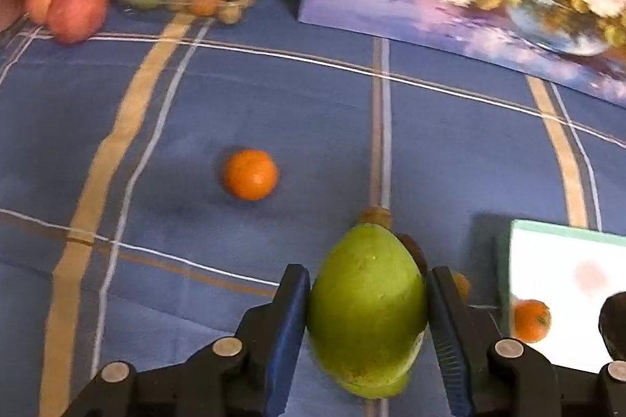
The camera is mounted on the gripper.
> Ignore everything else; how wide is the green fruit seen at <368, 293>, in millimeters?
about 37 mm
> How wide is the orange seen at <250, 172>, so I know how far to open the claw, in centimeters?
about 4.1 cm
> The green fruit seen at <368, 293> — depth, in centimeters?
about 10.7 cm
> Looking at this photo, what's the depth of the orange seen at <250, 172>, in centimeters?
about 26.5 cm
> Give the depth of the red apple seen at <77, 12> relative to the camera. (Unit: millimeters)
about 292 mm
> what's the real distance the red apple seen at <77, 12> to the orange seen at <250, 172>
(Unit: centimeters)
about 27.8 cm
